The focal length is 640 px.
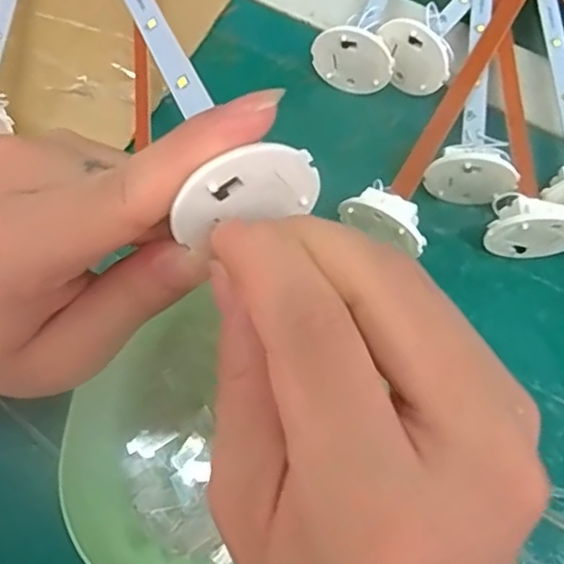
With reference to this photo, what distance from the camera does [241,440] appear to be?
15.4cm

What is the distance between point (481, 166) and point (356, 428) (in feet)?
0.57

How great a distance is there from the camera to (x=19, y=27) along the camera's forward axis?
0.32 m

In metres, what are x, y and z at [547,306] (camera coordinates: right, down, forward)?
(0.115, 0.010, 0.283)

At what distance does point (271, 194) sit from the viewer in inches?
6.26

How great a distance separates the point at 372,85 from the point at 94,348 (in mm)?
188

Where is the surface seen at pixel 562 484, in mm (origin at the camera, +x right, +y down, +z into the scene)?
(111, 79, 263)

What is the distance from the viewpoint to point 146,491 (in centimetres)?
26.2

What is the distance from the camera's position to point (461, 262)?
0.947ft

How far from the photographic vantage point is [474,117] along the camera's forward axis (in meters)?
0.29

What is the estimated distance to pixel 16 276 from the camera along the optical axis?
15.6 cm

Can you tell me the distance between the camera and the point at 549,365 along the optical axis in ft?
0.91

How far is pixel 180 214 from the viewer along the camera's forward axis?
153mm

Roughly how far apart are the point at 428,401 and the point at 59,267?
0.09 m

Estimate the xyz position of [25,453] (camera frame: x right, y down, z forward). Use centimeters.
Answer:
(-10.9, 7.2, 27.5)

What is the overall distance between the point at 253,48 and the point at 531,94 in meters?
0.14
